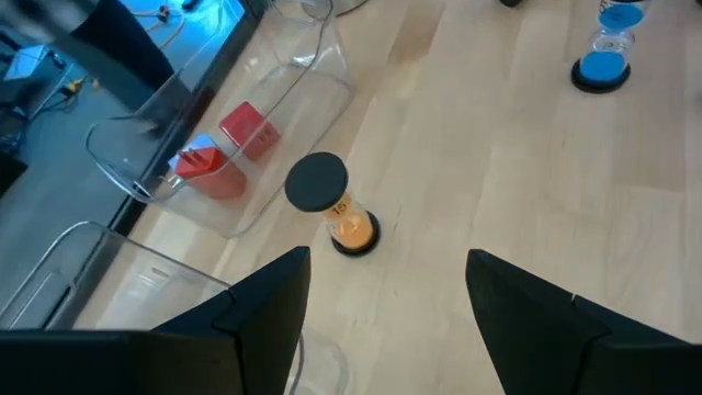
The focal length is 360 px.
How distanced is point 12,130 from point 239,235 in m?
3.060

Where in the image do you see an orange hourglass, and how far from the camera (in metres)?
(335, 211), 0.252 metres

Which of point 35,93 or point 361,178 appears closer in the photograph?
point 361,178

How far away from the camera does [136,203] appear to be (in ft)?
1.427

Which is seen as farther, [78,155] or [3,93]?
[3,93]

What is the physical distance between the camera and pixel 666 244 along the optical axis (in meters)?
0.252

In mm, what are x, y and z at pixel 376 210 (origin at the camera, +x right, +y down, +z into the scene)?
(21, 8, 338)

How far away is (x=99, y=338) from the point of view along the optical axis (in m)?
0.035

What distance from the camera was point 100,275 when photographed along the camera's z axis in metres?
0.400

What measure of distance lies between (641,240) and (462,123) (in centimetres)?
17.7

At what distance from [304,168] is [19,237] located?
7.813ft

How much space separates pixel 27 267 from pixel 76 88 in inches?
54.87

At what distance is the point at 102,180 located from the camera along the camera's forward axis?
6.189 ft

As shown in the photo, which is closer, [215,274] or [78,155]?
[215,274]

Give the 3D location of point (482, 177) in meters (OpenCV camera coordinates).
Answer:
(0.115, -0.022, 0.320)

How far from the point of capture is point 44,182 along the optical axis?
6.680 feet

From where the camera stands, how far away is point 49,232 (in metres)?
1.812

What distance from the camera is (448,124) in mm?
359
